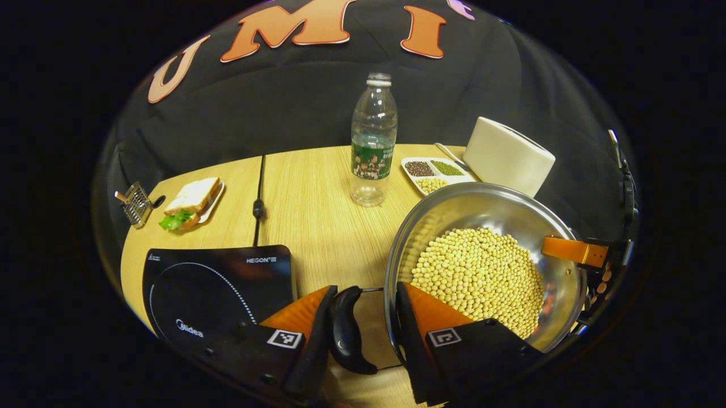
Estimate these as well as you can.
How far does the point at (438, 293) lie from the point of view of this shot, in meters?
The depth is 0.148 meters.
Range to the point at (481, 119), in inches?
The depth is 13.2 inches.
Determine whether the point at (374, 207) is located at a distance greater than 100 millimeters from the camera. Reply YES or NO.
YES.
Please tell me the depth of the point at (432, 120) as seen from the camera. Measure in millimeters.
The depth is 538 millimeters.
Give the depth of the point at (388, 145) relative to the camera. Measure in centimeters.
Approximately 22.9 centimeters.
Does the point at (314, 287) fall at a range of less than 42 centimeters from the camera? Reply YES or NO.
YES.
